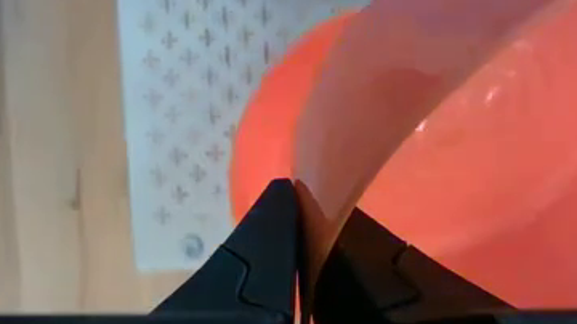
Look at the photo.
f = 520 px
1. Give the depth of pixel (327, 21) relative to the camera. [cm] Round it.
Roughly 20 cm
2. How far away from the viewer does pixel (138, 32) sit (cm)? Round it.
Roughly 21 cm
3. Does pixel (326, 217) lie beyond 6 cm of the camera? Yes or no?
Yes
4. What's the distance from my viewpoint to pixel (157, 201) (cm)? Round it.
Roughly 22 cm
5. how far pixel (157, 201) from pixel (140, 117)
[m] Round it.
Roughly 0.04 m
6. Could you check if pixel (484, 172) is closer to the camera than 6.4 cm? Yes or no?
No
